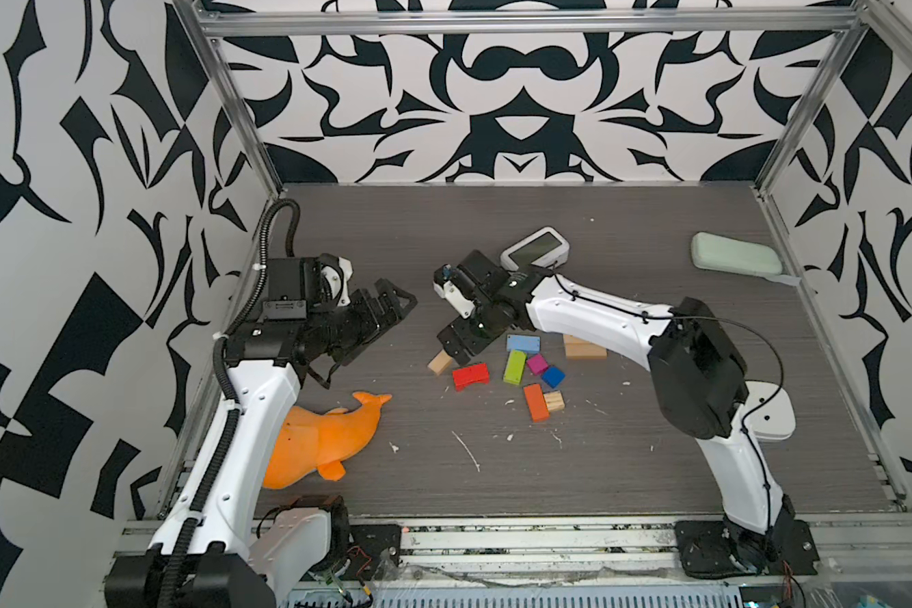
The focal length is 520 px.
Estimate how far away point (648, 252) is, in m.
1.101
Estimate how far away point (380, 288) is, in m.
0.721
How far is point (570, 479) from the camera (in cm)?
82.8
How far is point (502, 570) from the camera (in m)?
0.743
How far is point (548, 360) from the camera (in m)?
0.950
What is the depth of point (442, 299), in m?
0.859
